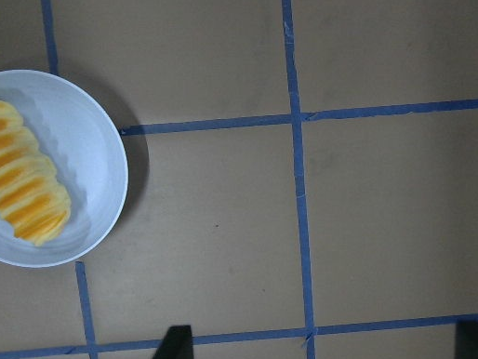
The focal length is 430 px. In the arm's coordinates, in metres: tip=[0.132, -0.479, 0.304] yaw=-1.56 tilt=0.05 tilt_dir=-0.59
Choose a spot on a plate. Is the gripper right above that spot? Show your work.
Plate: at (73, 129)
Going straight down, the gripper lands at: (295, 213)
Error right in the picture ≈ -0.228 m
Error up in the picture ≈ 0.094 m
Picture right, in the arm's axes = (cos(yaw), sin(yaw)) = (cos(-1.56), sin(-1.56)) = (0.011, -1.000)
Picture up, in the arm's axes = (-sin(yaw), cos(yaw)) = (1.000, 0.011)
Move = error right × picture right + error up × picture up = -0.228 × (0.011, -1.000) + 0.094 × (1.000, 0.011) = (0.091, 0.229) m
New position = tip + move = (0.132, -0.479) + (0.091, 0.229) = (0.223, -0.250) m
Length of the move = √(0.091² + 0.229²) = 0.246 m
Lined up (within 0.02 m)? 0.246 ≥ 0.02, so no
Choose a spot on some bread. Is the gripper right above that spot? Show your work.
Bread: at (30, 199)
Going straight down, the gripper lands at: (295, 213)
Error right in the picture ≈ -0.258 m
Error up in the picture ≈ 0.027 m
Picture right, in the arm's axes = (cos(yaw), sin(yaw)) = (cos(-1.56), sin(-1.56)) = (0.011, -1.000)
Picture up, in the arm's axes = (-sin(yaw), cos(yaw)) = (1.000, 0.011)
Move = error right × picture right + error up × picture up = -0.258 × (0.011, -1.000) + 0.027 × (1.000, 0.011) = (0.024, 0.258) m
New position = tip + move = (0.132, -0.479) + (0.024, 0.258) = (0.156, -0.221) m
Length of the move = √(0.024² + 0.258²) = 0.259 m
Lined up (within 0.02 m)? 0.259 ≥ 0.02, so no
